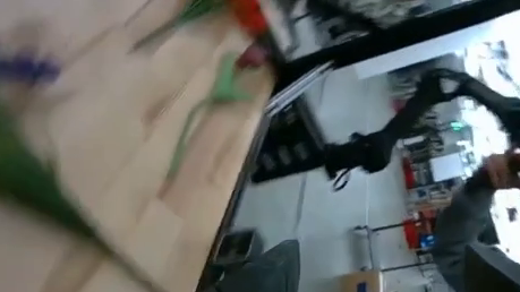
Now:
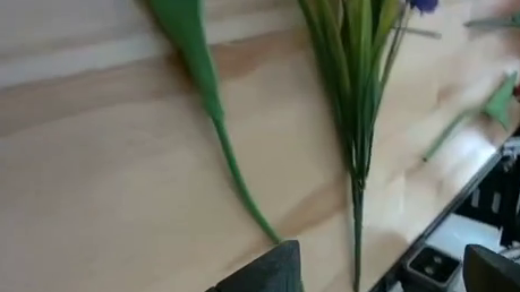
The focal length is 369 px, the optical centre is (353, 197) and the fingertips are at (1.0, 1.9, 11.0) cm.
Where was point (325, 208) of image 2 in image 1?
[80, 272]
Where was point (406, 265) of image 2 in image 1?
[213, 260]
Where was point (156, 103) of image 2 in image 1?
out of view
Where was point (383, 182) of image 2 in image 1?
[133, 218]
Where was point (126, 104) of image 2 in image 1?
out of view
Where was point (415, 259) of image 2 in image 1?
[219, 251]
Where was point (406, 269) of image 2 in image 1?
[213, 264]
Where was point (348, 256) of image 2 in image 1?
[142, 288]
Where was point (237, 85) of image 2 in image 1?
out of view
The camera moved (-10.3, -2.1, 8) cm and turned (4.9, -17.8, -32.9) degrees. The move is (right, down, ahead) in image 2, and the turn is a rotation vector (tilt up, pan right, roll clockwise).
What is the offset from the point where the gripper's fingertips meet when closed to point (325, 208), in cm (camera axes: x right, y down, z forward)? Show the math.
Same point in image 1: (80, 272)
Lens distortion: small
Without the rotation = (80, 272) rotated by (-4.9, 17.8, 32.9) degrees = (218, 182)
Shift in x = 218 - 325 = -107 px
Pixels from centre = 218 - 353 = -135 px
Depth = (focal length * move right - pixels from centre * move ahead) / shift = (369 * (-10.3) - (-135) * 8) / (-107) = (-3800.7 - (-1080)) / (-107) = -2720.7 / (-107) = 25.4 cm
Right of the camera = (x - centre x) * depth / focal length = (325 - 353) * 25.4 / 369 = -1.9 cm
Down from the camera = (y - centre y) * depth / focal length = (208 - 197) * 25.4 / 369 = 0.8 cm
Offset = (right, down, depth) - fingertips = (-1.9, 0.8, 25.4) - (1.0, 1.9, 11.0) = (-2.9, -1.1, 14.4) cm
Between the fingers? no
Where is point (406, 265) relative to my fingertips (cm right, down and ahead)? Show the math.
Same point in image 1: (213, 260)
Lens distortion: small
Without the rotation = (213, 260) rotated by (-4.9, 17.8, 32.9) degrees = (308, 235)
Shift in x = 308 - 406 = -98 px
Pixels from centre = 308 - 353 = -45 px
Depth = (focal length * move right - pixels from centre * move ahead) / shift = (369 * (-10.3) - (-45) * 8) / (-98) = (-3800.7 - (-360)) / (-98) = -3440.7 / (-98) = 35.1 cm
Right of the camera = (x - centre x) * depth / focal length = (406 - 353) * 35.1 / 369 = 5.0 cm
Down from the camera = (y - centre y) * depth / focal length = (265 - 197) * 35.1 / 369 = 6.5 cm
Offset = (right, down, depth) - fingertips = (5.0, 6.5, 35.1) - (1.0, 1.9, 11.0) = (4.0, 4.6, 24.1) cm
Between the fingers? no
